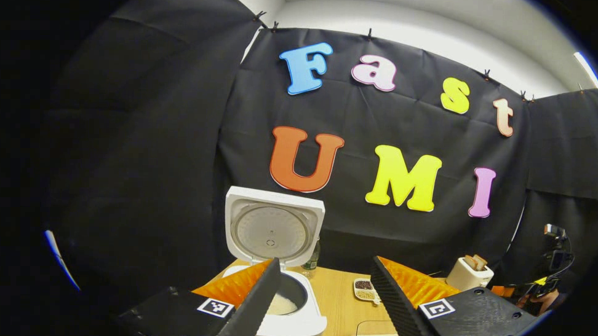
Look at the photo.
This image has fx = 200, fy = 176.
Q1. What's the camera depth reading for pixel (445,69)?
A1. 0.674 meters, roughly.

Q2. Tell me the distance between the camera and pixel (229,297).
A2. Its depth is about 0.080 meters.

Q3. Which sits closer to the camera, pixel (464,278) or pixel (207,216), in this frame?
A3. Pixel (464,278).

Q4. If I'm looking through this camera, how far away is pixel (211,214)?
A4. 0.841 meters or so.

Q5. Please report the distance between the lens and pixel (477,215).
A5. Maybe 0.626 meters.

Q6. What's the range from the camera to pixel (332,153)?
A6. About 0.806 meters from the camera.

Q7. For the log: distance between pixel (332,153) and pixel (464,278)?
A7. It comes to 0.802 meters.

